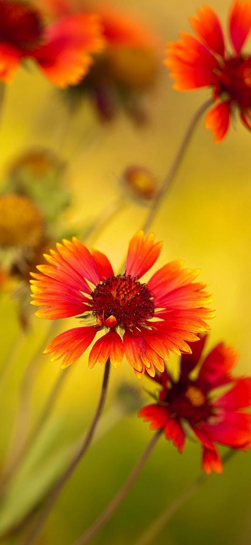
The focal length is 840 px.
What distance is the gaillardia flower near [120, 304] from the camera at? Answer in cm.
29.2 centimeters.
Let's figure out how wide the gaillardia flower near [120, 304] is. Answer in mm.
61 millimeters.
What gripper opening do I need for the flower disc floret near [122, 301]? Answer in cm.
2.2 centimeters.
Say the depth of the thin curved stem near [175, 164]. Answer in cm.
33.3 centimeters.
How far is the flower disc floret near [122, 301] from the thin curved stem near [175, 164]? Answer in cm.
7.0 centimeters.
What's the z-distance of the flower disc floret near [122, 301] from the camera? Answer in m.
0.292 meters.
